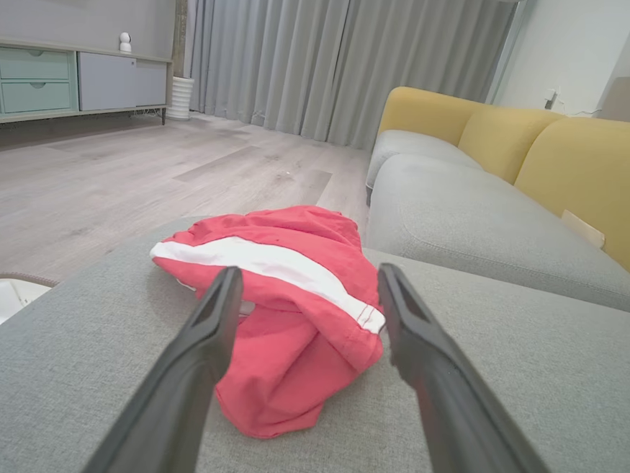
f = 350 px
Operator: Looking at this photo, what's the depth of the garment at (286, 316)? Roughly is fine.
Robot: 25cm
Operator: How much distance separates the camera from the spot at (160, 205)? Roughly is fine.
Robot: 144cm
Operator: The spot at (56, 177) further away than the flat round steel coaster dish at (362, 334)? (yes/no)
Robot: No flat round steel coaster dish in view, so I can't say.
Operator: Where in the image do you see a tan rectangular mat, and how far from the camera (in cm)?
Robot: I can't see the tan rectangular mat here.
